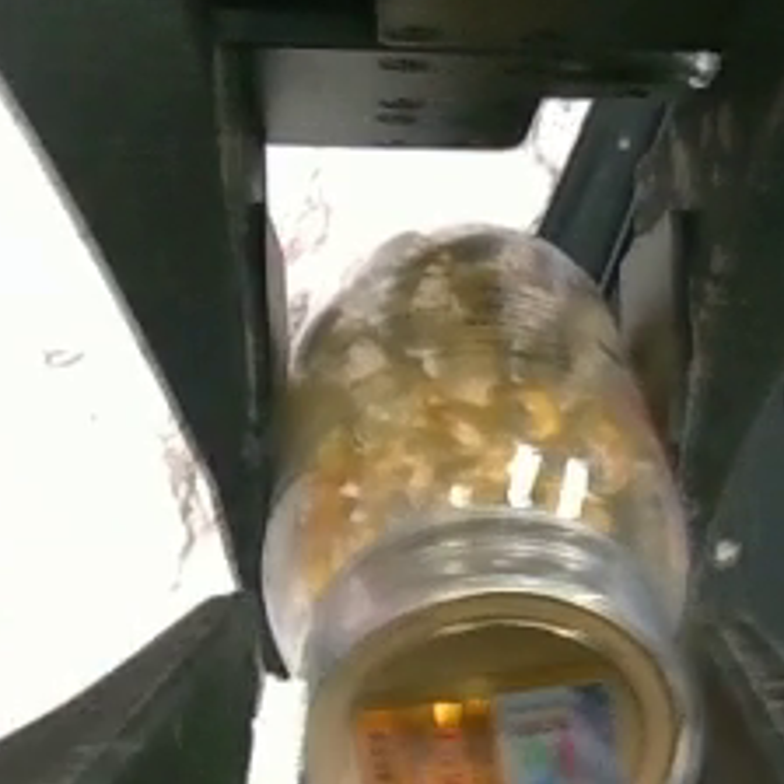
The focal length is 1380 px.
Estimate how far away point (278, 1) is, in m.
0.16
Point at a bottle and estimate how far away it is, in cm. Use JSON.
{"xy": [474, 558], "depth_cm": 13.2}
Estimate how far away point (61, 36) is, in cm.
11.8
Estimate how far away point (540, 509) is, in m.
0.14
